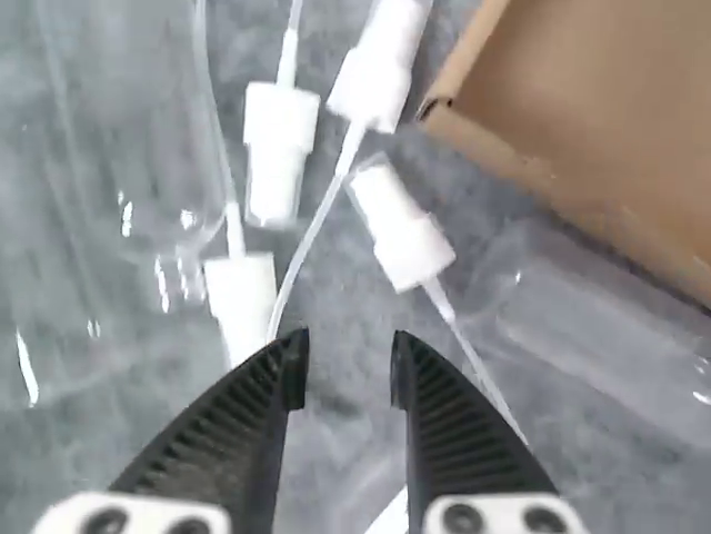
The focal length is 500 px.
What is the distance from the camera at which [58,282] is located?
18.3cm

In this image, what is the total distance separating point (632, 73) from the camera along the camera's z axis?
0.194 meters

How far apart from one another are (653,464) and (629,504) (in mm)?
18

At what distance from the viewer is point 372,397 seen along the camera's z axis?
190mm

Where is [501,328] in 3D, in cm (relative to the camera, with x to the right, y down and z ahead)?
(4.9, 2.2, 18.1)

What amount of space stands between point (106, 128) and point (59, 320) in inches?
2.85

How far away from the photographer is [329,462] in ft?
0.634

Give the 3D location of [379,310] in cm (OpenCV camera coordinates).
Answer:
(0.5, 1.6, 18.7)

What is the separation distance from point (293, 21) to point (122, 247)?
0.329ft

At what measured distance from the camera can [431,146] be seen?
178 millimetres

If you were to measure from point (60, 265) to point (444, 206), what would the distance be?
141 millimetres

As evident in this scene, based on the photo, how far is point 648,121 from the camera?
19.6 centimetres

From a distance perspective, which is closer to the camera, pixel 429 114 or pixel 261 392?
pixel 261 392

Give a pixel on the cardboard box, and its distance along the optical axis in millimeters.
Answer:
(578,100), 195 millimeters

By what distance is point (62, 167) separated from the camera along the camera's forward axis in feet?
0.586

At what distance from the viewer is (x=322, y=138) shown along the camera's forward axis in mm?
179

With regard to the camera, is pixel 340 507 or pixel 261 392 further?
pixel 340 507
